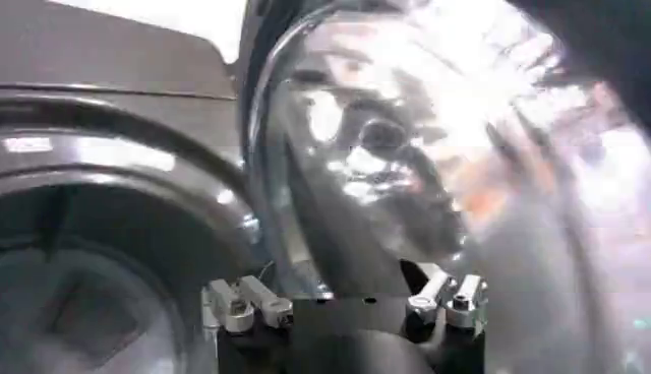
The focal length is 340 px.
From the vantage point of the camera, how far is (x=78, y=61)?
436 mm

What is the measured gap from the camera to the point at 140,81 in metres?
0.490

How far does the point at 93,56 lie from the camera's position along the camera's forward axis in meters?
0.453

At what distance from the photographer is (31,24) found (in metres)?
0.413
